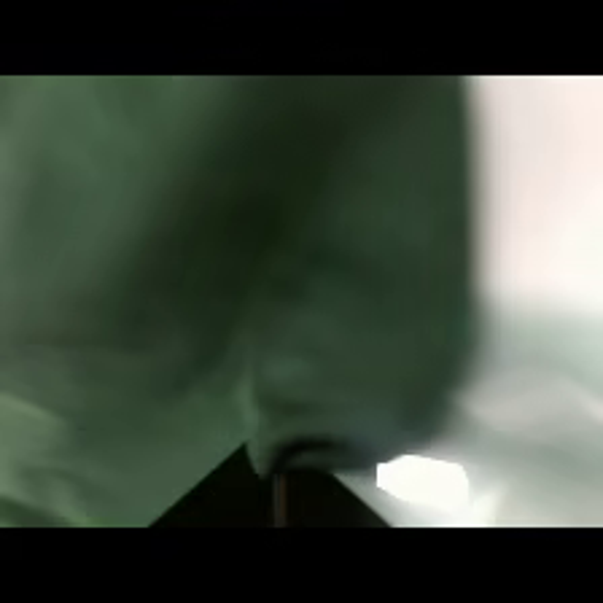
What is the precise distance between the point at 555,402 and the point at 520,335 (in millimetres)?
16

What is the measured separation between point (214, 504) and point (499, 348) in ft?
0.235

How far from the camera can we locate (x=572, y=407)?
126 mm

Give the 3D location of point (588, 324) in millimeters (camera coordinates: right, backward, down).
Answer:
(60, -115, -2)

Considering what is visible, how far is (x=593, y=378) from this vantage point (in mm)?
120

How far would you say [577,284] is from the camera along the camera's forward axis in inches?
4.36

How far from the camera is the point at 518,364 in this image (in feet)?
0.427

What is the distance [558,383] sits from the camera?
12.5 centimetres

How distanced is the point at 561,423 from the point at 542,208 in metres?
0.047

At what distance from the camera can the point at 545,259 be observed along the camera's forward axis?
11.3 cm

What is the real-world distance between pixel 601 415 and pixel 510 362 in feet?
0.065

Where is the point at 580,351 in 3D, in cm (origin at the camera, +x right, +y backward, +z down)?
(6.1, -11.9, 0.3)

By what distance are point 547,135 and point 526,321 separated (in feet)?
0.123

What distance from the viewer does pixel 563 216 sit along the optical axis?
106mm

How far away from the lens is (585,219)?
0.342ft

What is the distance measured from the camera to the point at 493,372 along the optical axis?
13.6cm

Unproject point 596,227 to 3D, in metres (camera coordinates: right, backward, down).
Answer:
(0.056, -0.104, -0.018)

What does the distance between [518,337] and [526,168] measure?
0.119 ft
